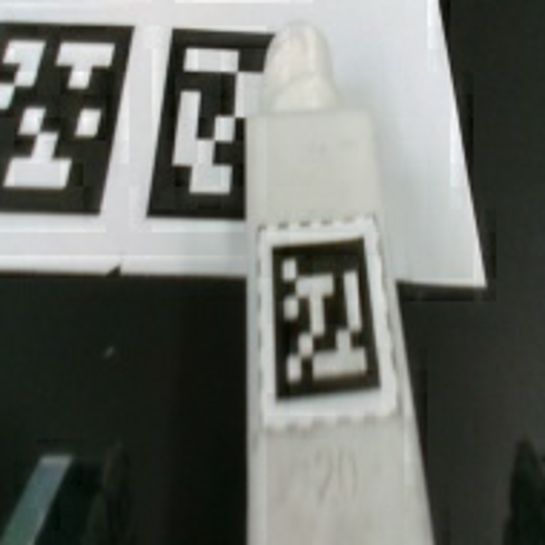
Prompt: Compute the norm of the vector from the marker board at (127, 107) to the spot at (423, 299). [centimeters] Number only.
Response: 9.8

Prompt: What's the straight distance from the spot at (113, 276) over to the white stubby leg at (325, 294)? [centimeters] Number only.
Response: 6.6

Prompt: i need the depth for the marker board at (127, 107)
[centimeters] Number only.
Response: 14.9

Prompt: If I'm looking through this camera, how far away is the white stubby leg at (325, 294)? [centimeters] Number only.
Response: 9.0

Prompt: Find the distance between the spot at (534, 90) and the camera. [centimeters] Number only.
Response: 15.1

Prompt: I'm wondering how far the spot at (216, 87) is from the spot at (53, 394). [centimeters] Number only.
Response: 7.2

Prompt: distance camera the spot at (423, 299)
[centimeters] Number only.
Response: 12.4

